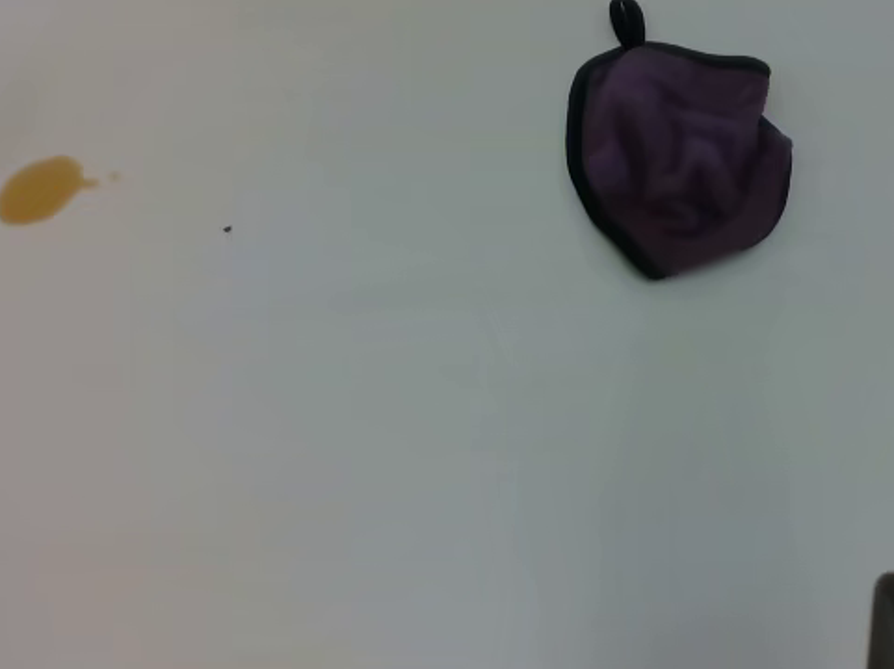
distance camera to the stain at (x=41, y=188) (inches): 23
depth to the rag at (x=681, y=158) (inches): 23
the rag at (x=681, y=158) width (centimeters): 13
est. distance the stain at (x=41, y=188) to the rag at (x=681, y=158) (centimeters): 33
